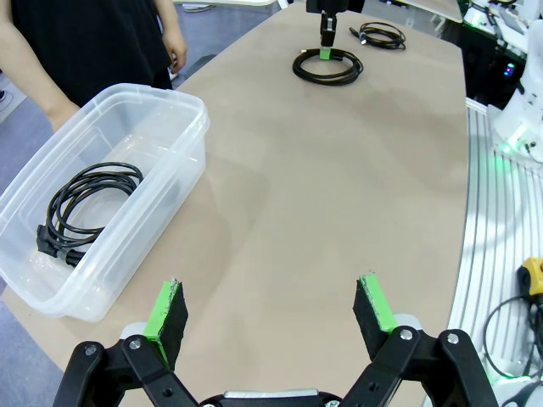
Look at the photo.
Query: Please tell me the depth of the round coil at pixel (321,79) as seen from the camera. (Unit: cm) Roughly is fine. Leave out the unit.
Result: 59
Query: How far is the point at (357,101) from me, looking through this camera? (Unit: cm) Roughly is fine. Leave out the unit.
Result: 57
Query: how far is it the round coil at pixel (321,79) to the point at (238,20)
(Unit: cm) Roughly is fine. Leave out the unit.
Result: 257
